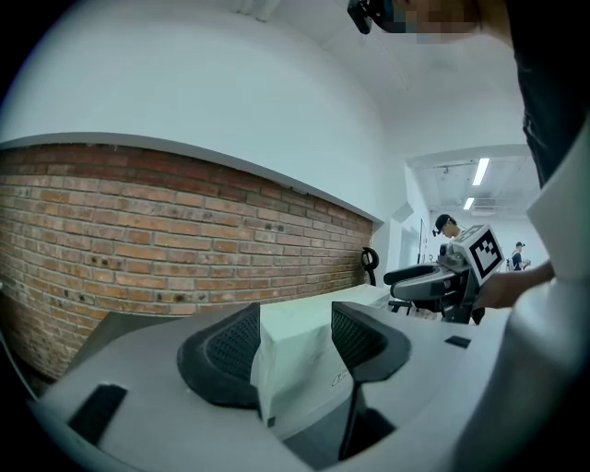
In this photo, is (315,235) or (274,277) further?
(315,235)

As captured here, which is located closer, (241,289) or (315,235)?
(241,289)

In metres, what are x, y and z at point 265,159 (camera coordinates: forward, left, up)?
(0.524, 0.128, 0.303)

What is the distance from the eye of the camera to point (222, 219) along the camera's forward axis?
56.3cm

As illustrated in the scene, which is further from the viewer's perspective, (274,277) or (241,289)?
(274,277)

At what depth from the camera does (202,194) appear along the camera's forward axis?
0.51m

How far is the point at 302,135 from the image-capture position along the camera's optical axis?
629 mm

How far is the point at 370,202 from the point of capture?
1.04 m

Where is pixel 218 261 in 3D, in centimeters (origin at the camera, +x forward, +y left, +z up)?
(55.4, 34.0, -12.1)

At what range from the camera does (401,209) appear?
1.18 m

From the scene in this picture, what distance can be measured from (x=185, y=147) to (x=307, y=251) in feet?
2.57

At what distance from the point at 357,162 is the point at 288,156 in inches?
24.57

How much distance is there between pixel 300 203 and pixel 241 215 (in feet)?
1.15

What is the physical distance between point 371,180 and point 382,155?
50.5 centimetres

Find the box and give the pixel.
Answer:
[303,369]

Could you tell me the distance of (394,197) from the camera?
1182mm

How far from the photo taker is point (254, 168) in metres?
0.54

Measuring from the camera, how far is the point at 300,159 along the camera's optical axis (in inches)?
24.75
